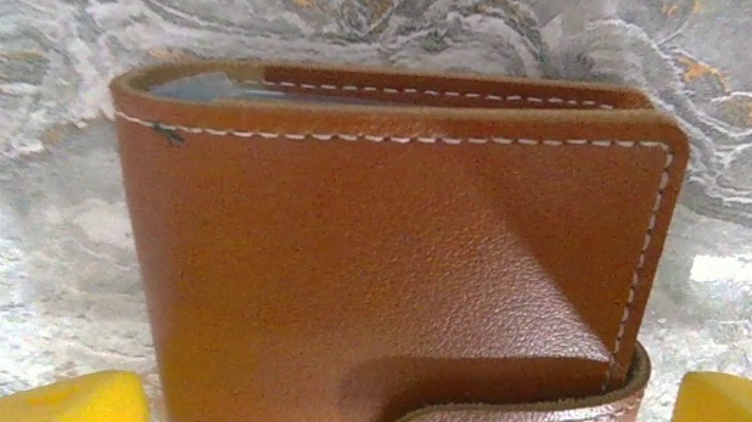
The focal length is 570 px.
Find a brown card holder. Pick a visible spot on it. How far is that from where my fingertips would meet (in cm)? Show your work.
Where the fingertips would meet: at (409, 403), depth ≈ 9.3 cm
Brown card holder: at (399, 266), depth ≈ 6.9 cm
Forward = object depth − fingertip depth = 6.9 − 9.3 = -2.4 cm
Right of the fingertips ≈ -0.2 cm
Down from the fingertips ≈ -2.6 cm
Distance = √(forward² + right² + down²) = √((-2.4)² + (-0.2)² + (-2.6)²) = 3.5 cm
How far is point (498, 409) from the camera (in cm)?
7.6
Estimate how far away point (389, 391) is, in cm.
7.7
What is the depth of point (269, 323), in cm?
7.3
